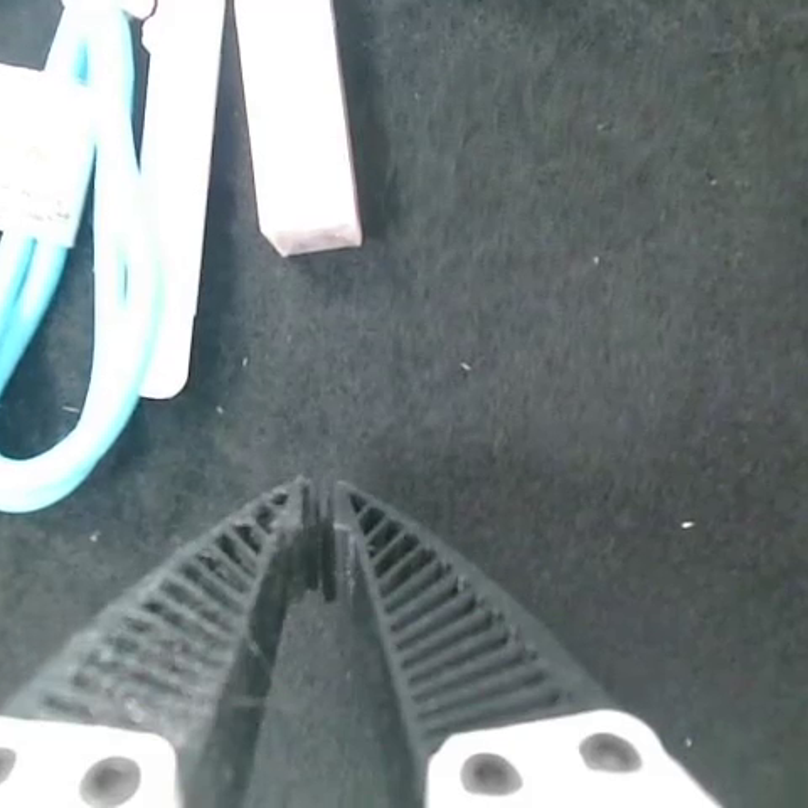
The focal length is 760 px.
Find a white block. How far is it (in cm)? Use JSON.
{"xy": [293, 83], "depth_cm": 13.2}
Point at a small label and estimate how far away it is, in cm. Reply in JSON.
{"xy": [9, 160], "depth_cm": 14.8}
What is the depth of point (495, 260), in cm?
14.3
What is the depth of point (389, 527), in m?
0.12
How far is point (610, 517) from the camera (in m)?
0.14
